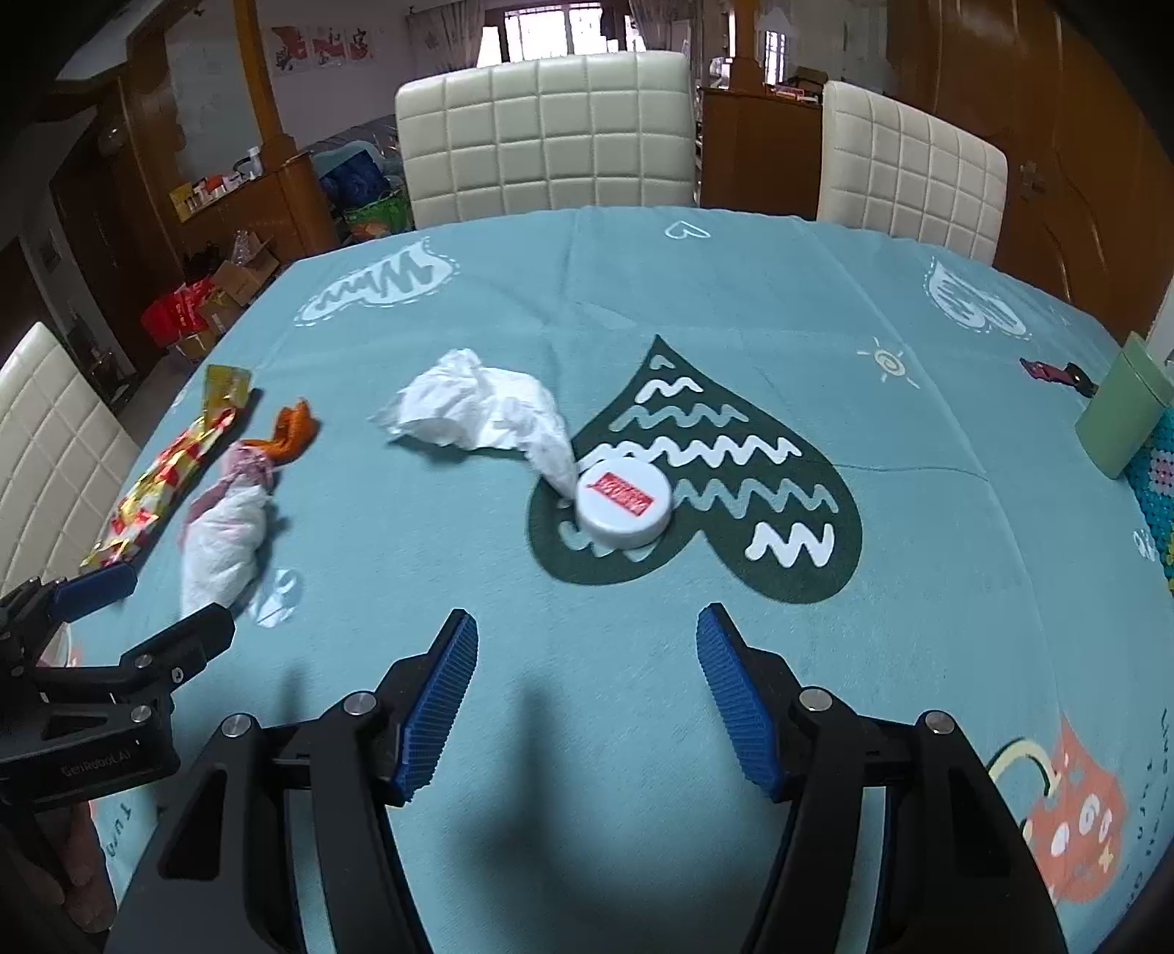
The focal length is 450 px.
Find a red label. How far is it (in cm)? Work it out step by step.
Pixel: (609, 485)
Edges: (599, 478), (646, 507)
Size in the image = sqrt((646 - 599)^2 + (507 - 478)^2) = 55 px
Real size ≈ 2.3 cm
Distance from the camera = focal length * real size / size in the image = 450 * 2.3 / 55 = 18.8 cm
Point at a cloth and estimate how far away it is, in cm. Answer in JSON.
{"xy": [470, 405], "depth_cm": 20.3}
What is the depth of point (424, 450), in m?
0.22
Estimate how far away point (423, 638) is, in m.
0.16
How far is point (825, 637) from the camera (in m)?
0.15
